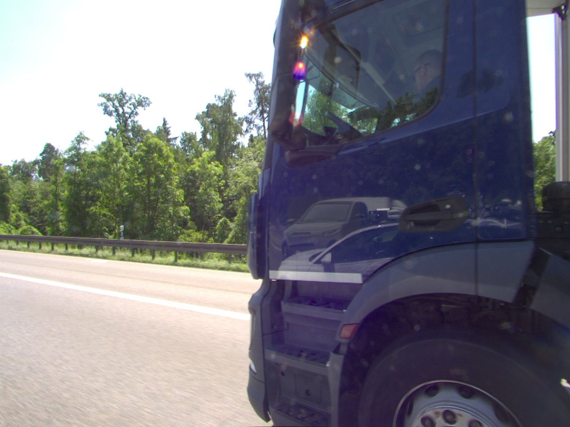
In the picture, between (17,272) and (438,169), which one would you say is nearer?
(438,169)

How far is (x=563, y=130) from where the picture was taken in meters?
1.42

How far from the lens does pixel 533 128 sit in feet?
4.73

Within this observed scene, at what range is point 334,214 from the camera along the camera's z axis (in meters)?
1.94

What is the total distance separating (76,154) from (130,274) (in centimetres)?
3157

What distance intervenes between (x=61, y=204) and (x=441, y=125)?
146 ft

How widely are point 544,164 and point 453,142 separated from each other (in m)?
0.36

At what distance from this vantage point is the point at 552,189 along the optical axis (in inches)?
55.5

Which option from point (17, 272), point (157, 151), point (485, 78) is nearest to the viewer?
point (485, 78)

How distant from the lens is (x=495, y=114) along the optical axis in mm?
1559

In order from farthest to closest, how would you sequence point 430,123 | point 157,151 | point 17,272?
point 157,151
point 17,272
point 430,123

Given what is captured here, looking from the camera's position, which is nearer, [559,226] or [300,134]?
[559,226]

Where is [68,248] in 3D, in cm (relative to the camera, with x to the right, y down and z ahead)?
(-1081, 169, 1747)

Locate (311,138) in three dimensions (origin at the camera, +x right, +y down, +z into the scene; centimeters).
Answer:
(14, -37, 183)

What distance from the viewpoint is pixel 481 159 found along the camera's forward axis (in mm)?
1539

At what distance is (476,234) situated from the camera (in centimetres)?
152

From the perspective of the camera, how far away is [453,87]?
173 centimetres

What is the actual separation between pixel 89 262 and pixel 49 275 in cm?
311

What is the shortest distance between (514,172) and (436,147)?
33 cm

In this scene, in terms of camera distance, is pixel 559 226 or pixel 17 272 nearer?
pixel 559 226

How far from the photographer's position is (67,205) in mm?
34937

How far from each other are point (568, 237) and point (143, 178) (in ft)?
107

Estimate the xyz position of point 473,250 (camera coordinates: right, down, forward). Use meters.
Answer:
(0.83, 0.16, 1.54)
